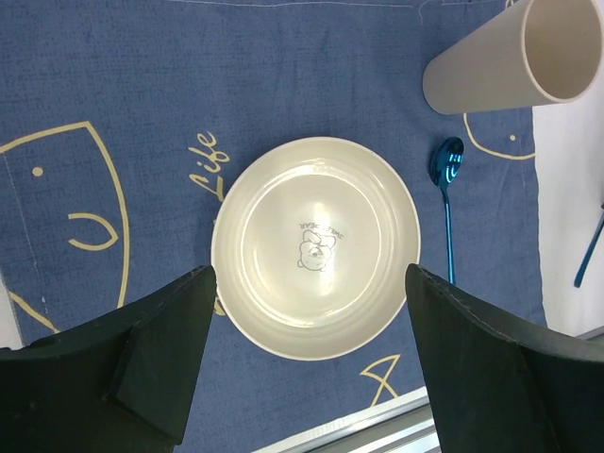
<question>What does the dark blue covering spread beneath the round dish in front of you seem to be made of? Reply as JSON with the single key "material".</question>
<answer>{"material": "fabric"}</answer>
<question>Find the depth of the cup seen at 510,58.</question>
<answer>26.6 centimeters</answer>
<question>Point 216,119 is how far from the camera?</question>
<answer>30.5 centimeters</answer>
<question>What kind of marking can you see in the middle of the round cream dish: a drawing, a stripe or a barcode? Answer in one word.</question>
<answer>Drawing</answer>
<question>Say which is nearer to the lens: the spot seen at 447,208 or point 444,72.</question>
<answer>point 444,72</answer>
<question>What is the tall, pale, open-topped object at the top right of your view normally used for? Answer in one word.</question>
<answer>Drinking</answer>
